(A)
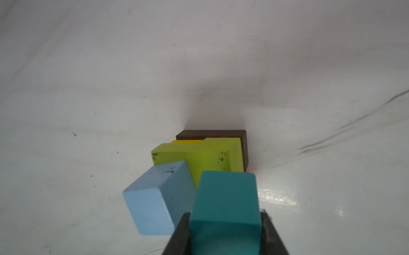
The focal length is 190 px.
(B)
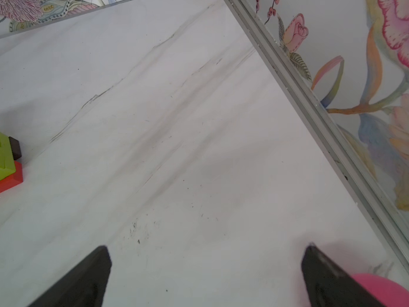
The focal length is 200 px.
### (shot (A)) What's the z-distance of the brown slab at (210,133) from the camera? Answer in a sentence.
The image puts the brown slab at (210,133) at a depth of 16.7 centimeters.

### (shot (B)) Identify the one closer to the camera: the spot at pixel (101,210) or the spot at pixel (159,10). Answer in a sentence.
From the camera's viewpoint, the closer of the spot at pixel (101,210) and the spot at pixel (159,10) is the spot at pixel (101,210).

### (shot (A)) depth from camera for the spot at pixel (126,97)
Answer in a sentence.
In camera coordinates, the spot at pixel (126,97) has a depth of 19.9 centimeters.

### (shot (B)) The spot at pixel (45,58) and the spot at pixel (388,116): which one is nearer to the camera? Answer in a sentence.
Between the spot at pixel (45,58) and the spot at pixel (388,116), the one closer to the camera is the spot at pixel (388,116).

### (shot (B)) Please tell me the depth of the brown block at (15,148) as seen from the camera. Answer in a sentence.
Measured from the camera, the brown block at (15,148) is 28.5 centimeters away.

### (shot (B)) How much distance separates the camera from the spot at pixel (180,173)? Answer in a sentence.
The distance between the lens and the spot at pixel (180,173) is 27.0 centimeters.

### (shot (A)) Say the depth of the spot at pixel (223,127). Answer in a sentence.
The depth of the spot at pixel (223,127) is 16.6 centimeters.

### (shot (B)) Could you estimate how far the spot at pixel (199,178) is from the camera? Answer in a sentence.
Looking through the camera, the spot at pixel (199,178) is about 26.7 centimeters away.

